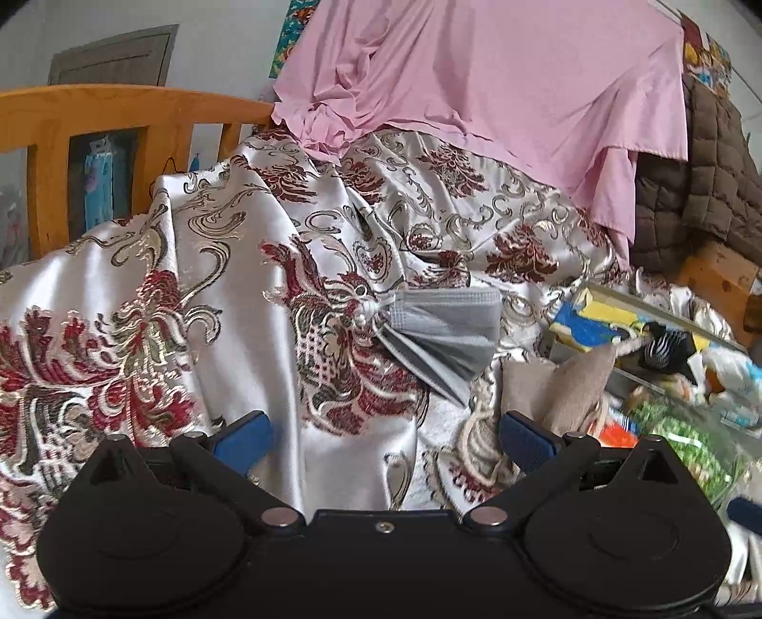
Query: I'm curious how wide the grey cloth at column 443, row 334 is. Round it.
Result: 3 inches.
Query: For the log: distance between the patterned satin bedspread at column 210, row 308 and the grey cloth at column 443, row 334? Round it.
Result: 6 inches.
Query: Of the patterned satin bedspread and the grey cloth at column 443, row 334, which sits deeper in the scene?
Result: The grey cloth.
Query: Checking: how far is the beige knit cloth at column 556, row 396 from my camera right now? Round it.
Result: 9 inches.
